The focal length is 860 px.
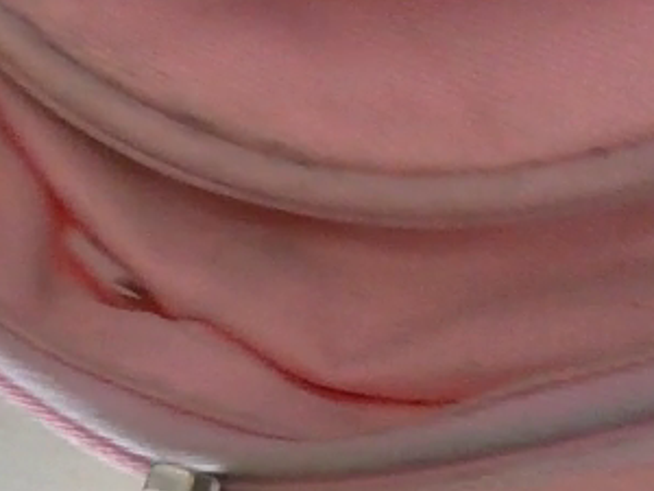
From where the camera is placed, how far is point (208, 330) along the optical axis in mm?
127

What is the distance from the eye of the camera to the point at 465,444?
0.392 ft

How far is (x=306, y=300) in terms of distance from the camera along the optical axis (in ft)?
0.423

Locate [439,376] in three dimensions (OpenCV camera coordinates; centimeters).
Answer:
(1.6, 1.9, 12.7)

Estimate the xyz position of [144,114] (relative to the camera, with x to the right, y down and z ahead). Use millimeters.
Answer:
(-27, -19, 129)

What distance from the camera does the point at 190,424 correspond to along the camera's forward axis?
0.116 meters

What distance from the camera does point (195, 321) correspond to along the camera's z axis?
12.7 centimetres

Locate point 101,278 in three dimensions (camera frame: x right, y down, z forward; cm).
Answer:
(-3.4, 0.5, 12.8)

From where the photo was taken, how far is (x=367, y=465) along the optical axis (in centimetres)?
11.8

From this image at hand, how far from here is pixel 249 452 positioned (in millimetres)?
115

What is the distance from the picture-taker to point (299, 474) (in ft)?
0.381

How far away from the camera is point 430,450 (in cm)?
11.9
